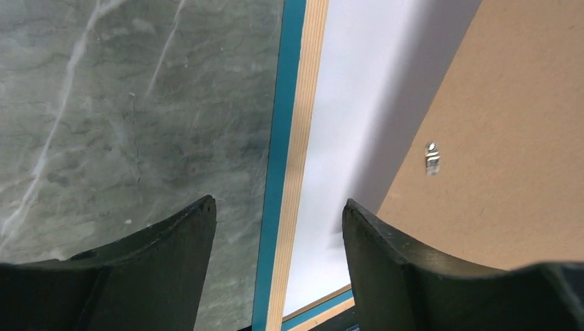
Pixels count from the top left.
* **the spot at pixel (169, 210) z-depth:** 17.0cm.
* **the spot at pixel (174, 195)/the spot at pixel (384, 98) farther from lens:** The spot at pixel (384, 98).
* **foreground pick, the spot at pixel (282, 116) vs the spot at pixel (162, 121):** The spot at pixel (162, 121).
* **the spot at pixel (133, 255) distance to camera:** 7.6cm.
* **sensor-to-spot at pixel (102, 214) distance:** 15.0cm.
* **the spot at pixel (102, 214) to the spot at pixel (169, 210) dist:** 3.3cm.
